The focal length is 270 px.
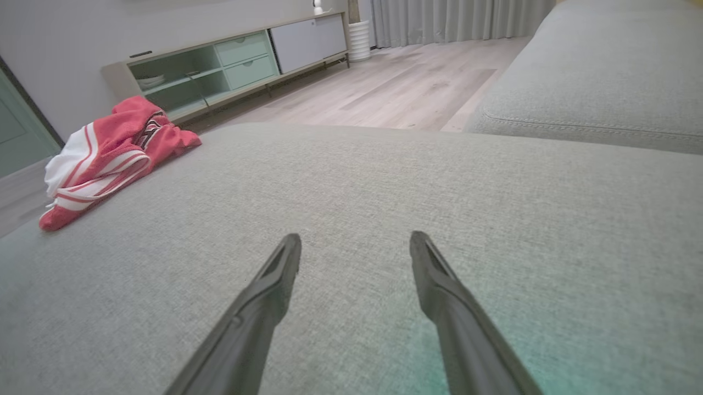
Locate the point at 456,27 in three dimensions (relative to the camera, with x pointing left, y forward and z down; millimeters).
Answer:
(-1180, 2985, -2172)

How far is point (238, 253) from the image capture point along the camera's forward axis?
0.557 ft

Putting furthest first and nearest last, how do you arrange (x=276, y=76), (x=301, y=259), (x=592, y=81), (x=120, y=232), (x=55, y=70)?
(x=276, y=76) > (x=55, y=70) > (x=592, y=81) > (x=120, y=232) > (x=301, y=259)

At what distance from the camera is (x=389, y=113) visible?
147.6 centimetres

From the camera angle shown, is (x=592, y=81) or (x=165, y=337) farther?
(x=592, y=81)

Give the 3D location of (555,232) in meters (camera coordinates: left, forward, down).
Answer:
(-0.103, 0.134, 0.006)

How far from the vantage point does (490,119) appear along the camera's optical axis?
0.409 m

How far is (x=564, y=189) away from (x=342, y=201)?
139 mm

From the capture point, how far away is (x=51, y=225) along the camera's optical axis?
0.258 metres

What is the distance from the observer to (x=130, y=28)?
1615 mm

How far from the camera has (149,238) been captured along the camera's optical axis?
207 mm

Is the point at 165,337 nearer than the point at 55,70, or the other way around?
the point at 165,337

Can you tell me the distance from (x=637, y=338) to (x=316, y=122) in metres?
1.622

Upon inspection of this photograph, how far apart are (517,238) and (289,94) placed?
2465 millimetres

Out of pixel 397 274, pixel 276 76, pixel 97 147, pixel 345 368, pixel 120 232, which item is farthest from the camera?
pixel 276 76

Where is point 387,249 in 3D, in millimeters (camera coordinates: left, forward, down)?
(-19, 147, 16)

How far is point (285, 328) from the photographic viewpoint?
0.122 metres

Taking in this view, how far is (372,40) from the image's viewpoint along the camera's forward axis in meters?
3.543

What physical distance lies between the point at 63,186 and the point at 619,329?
486 millimetres

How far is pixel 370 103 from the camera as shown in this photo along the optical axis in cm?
168.4

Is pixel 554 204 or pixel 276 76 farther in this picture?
pixel 276 76

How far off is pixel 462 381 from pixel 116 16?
7.972 feet

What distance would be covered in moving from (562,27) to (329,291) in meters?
1.093
